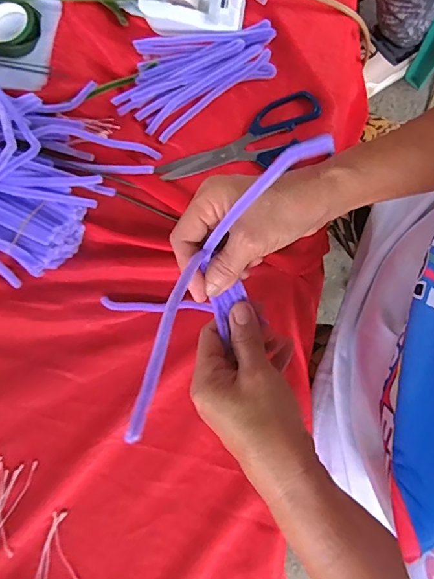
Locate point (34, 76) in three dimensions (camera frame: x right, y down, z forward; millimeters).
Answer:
(-188, -228, 478)

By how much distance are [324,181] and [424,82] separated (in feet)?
2.905

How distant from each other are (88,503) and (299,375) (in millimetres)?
204

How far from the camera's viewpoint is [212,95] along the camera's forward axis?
449mm

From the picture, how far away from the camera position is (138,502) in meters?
0.422

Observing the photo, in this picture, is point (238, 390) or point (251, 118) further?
point (251, 118)

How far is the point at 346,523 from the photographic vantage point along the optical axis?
0.951 ft

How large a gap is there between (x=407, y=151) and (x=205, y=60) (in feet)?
0.848

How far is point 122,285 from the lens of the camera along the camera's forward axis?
0.443 m

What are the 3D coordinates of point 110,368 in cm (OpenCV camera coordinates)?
(-9.0, 6.4, 43.8)

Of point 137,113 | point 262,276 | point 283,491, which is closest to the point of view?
point 283,491

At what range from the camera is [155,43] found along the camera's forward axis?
460 mm

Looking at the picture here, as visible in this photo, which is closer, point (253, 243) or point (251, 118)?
point (253, 243)

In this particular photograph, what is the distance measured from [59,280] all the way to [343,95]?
13.37 inches

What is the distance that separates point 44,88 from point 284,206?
0.331 metres

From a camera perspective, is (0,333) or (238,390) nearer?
(238,390)

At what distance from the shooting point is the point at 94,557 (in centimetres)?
42.5

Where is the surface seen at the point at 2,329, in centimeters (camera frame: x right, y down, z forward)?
(-18.9, 2.9, 45.5)

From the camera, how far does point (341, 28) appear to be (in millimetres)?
462

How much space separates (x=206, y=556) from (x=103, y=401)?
0.149m

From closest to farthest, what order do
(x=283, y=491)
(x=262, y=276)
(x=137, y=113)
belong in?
1. (x=283, y=491)
2. (x=262, y=276)
3. (x=137, y=113)

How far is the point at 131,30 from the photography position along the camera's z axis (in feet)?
1.591

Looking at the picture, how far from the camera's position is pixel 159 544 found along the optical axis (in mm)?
414
